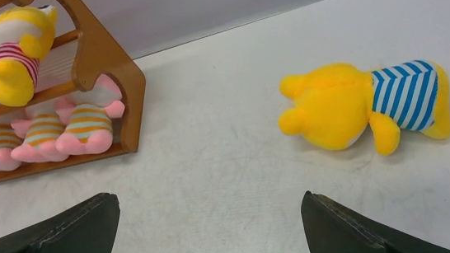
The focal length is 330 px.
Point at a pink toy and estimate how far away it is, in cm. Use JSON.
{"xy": [88, 135], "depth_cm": 55.2}
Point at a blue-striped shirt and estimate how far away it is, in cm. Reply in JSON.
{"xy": [405, 87], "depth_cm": 37.1}
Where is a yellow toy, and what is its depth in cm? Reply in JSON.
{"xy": [339, 98], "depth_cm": 40.3}
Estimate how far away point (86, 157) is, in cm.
61.5
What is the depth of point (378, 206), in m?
0.398
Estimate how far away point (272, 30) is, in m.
0.606
